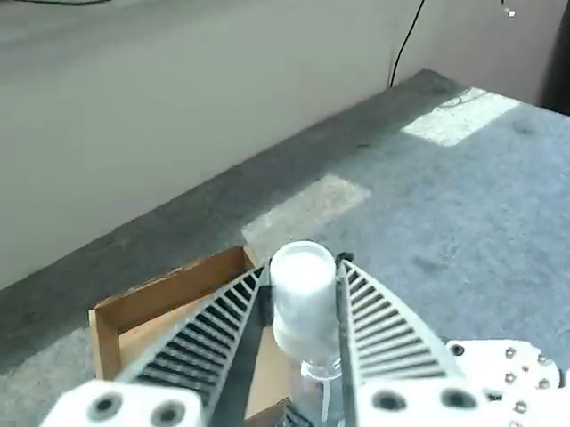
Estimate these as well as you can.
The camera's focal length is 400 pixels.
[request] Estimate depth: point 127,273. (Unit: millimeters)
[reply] Its depth is about 437 millimeters.
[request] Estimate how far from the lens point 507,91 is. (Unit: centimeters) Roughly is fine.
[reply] Approximately 96 centimeters.
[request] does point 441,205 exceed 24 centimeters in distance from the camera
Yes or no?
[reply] Yes.
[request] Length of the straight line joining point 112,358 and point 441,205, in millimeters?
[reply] Roughly 368 millimeters.
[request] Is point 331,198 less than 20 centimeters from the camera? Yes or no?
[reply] No.
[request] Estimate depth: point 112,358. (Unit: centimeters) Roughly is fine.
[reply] 34 centimeters from the camera.
